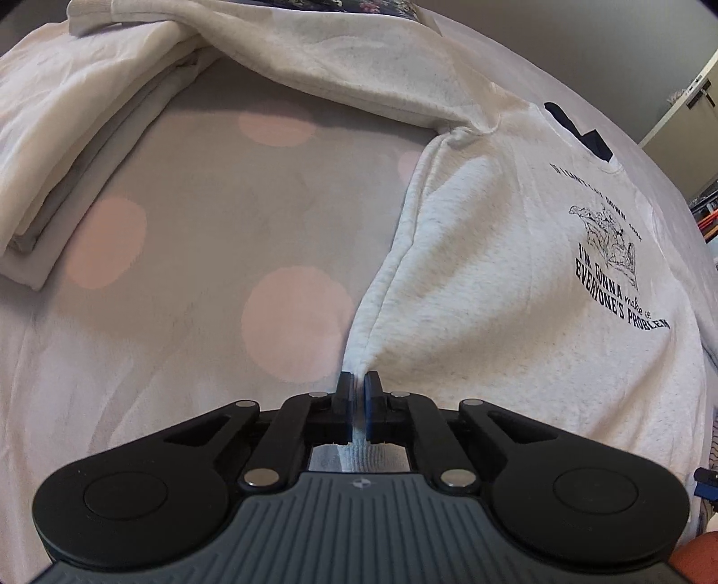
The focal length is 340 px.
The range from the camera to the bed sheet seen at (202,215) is 209 mm.
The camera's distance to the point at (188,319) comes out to 177 mm.
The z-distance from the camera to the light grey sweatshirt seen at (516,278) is 237 mm.
